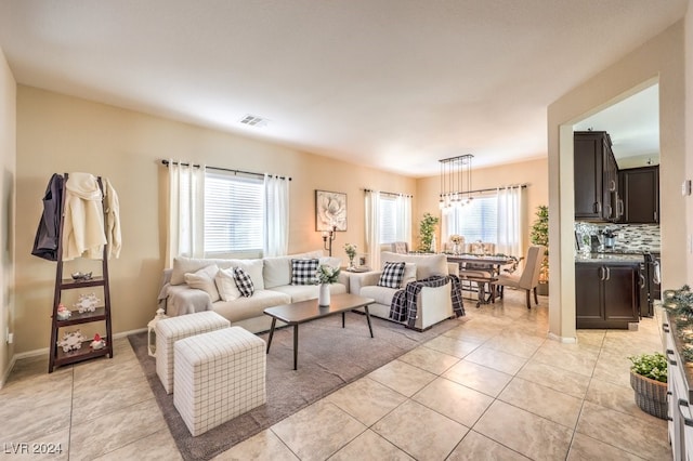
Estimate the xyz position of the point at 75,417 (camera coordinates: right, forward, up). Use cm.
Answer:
(-188, 201, -129)

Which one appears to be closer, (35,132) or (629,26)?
(629,26)

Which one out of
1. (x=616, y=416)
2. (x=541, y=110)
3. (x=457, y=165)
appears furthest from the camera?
(x=457, y=165)

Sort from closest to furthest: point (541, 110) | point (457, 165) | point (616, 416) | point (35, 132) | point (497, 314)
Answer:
1. point (616, 416)
2. point (35, 132)
3. point (541, 110)
4. point (497, 314)
5. point (457, 165)

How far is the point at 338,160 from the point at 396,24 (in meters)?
3.97

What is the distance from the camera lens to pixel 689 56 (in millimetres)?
1890

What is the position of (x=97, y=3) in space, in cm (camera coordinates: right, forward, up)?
(-160, 187, 146)

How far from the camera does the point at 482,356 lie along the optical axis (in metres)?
2.95

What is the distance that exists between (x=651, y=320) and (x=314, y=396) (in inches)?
193

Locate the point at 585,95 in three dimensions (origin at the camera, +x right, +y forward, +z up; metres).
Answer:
(2.37, 2.89, 1.34)

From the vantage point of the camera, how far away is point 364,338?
11.2 ft

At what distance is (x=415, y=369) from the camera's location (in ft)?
8.79

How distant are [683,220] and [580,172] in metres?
1.89

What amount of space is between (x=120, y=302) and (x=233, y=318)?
4.56ft

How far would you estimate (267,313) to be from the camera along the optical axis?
3051 mm

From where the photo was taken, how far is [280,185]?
4902mm

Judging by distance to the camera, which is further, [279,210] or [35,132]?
[279,210]

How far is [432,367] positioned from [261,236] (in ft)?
10.5

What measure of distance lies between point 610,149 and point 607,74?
2040mm

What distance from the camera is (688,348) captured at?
35.9 inches

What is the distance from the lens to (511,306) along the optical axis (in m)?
4.78

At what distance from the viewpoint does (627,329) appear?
3.64 metres
